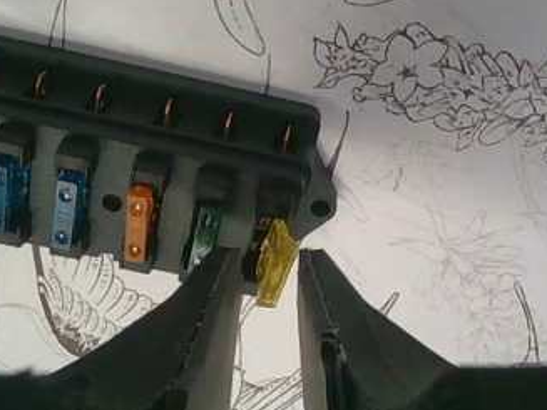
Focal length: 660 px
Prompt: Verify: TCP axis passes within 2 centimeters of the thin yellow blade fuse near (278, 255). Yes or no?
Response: yes

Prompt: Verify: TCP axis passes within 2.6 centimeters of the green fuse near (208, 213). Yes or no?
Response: yes

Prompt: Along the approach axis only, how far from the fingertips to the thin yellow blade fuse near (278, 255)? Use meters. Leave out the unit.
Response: 0.006

